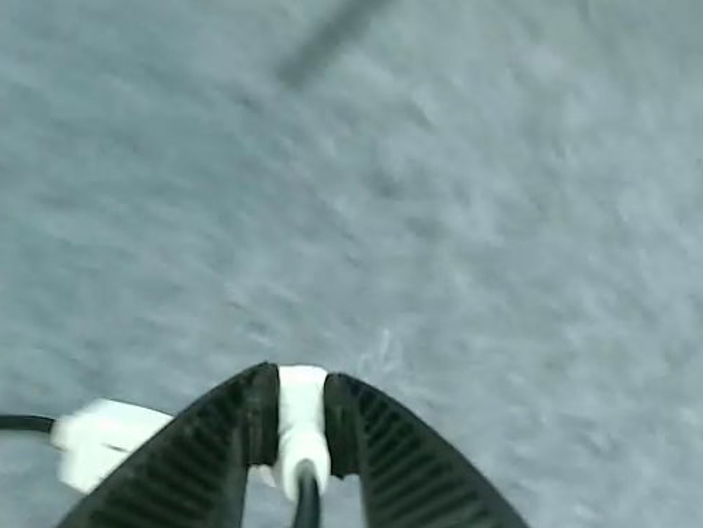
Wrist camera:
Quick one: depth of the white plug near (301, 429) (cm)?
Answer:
12.1
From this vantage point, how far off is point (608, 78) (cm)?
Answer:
22.1
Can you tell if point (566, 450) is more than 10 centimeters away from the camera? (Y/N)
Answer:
Y
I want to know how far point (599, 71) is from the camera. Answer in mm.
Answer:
221
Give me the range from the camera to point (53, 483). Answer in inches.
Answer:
10.4
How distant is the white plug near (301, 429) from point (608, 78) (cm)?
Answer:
16.9
